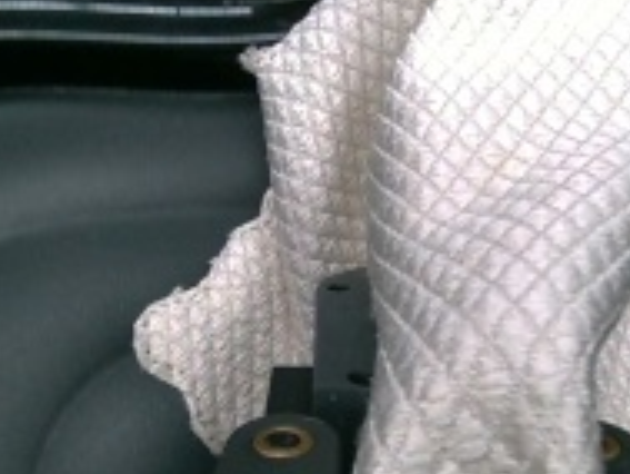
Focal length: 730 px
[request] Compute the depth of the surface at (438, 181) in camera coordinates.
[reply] 77 mm
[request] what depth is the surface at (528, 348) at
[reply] 64 mm
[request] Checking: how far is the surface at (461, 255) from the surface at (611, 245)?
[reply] 15 mm
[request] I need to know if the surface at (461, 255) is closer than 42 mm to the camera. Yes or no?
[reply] no
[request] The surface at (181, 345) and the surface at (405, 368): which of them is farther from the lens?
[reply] the surface at (181, 345)
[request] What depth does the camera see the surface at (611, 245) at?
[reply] 71 mm
